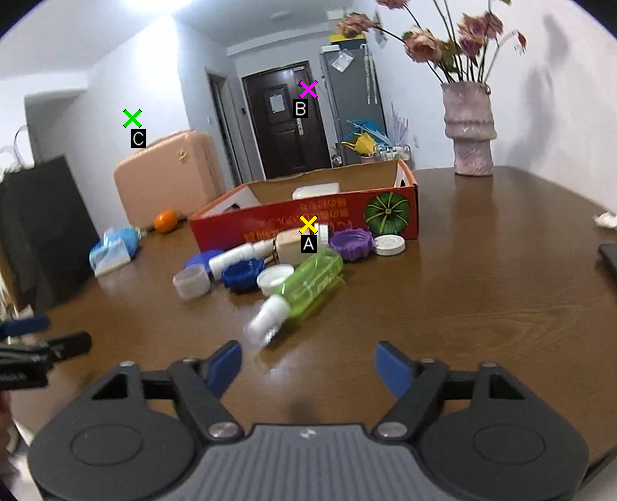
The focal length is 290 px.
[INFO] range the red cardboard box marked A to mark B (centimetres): 468
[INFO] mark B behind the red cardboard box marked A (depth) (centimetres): 360
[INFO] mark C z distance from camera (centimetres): 232
